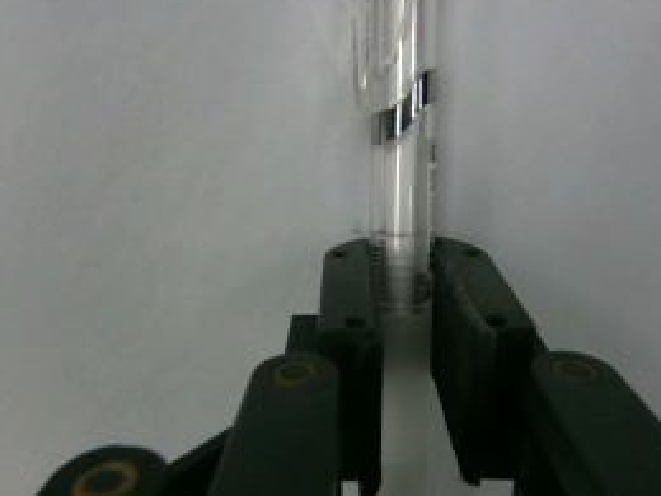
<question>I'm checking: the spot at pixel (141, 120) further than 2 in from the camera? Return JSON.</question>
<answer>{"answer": true}</answer>
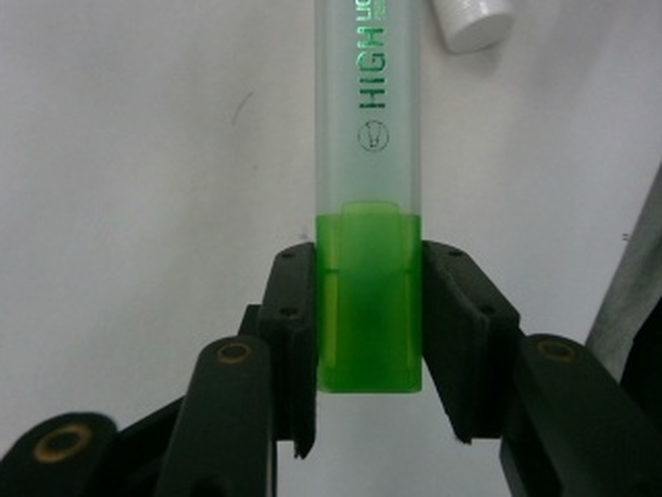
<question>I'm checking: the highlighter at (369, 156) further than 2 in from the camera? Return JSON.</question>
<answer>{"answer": true}</answer>
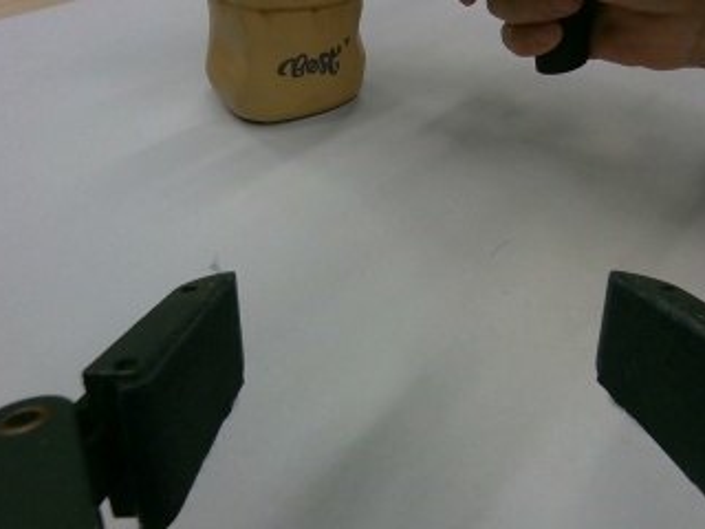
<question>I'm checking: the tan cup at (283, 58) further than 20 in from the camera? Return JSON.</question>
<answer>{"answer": false}</answer>
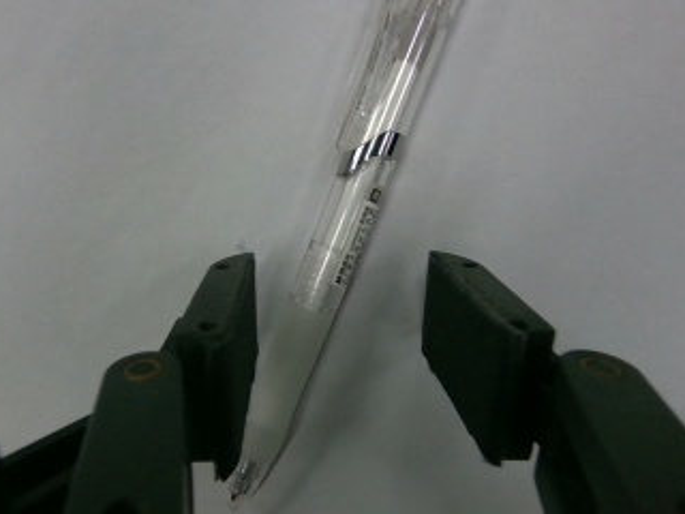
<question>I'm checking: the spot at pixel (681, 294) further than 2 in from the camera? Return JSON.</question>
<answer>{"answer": true}</answer>
